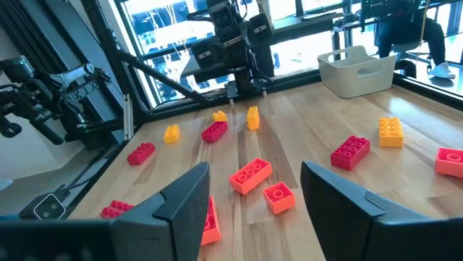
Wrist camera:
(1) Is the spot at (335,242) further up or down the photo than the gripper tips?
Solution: In the photo, the spot at (335,242) appears further down.
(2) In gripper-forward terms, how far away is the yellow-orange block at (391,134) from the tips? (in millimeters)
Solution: Roughly 250 mm.
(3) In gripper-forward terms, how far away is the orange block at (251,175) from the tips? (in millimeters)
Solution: Roughly 218 mm.
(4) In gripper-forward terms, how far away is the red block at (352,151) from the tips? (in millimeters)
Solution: Roughly 228 mm.
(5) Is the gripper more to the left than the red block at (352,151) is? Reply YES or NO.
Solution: YES
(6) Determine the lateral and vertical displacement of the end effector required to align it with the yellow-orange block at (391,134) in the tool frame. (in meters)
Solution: Go 0.237 m to the right and 0.079 m down.
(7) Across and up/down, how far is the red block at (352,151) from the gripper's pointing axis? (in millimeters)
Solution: To line the gripper up with the red block at (352,151) in its own frame, it should move 167 mm to the right and 98 mm down.
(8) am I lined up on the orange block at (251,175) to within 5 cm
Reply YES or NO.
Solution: NO
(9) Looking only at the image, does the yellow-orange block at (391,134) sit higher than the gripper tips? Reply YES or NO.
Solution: YES.
